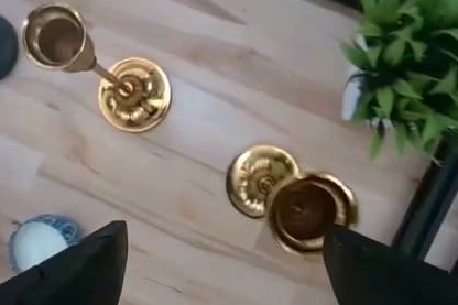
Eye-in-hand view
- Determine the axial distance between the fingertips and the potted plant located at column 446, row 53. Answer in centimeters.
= 8.6
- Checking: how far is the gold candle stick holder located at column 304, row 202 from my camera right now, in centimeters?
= 30.5
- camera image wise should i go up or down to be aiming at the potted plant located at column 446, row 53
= up
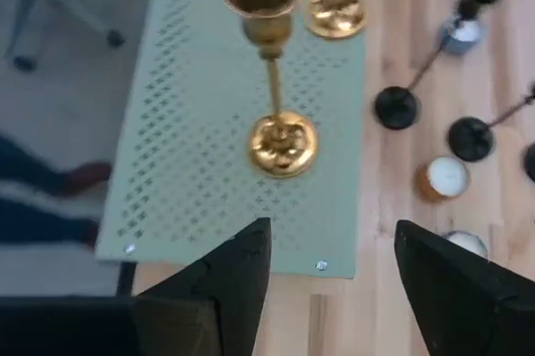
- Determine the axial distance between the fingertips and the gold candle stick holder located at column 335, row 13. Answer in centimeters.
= 27.3
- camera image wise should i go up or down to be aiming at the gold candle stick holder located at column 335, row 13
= up
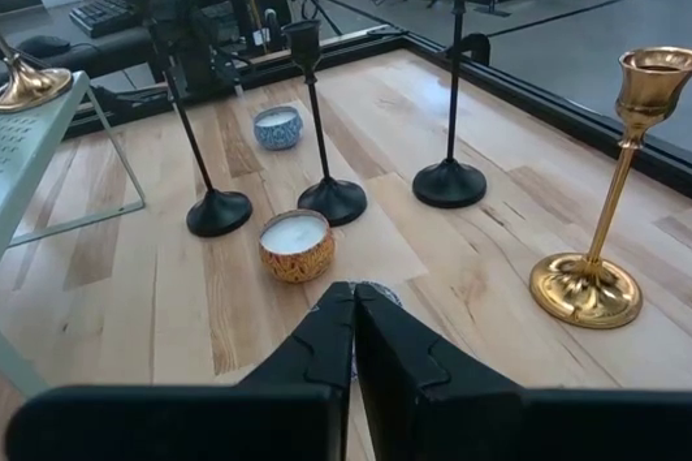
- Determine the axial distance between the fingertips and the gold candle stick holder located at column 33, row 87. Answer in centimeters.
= 25.7
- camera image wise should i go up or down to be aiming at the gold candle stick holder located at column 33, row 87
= up
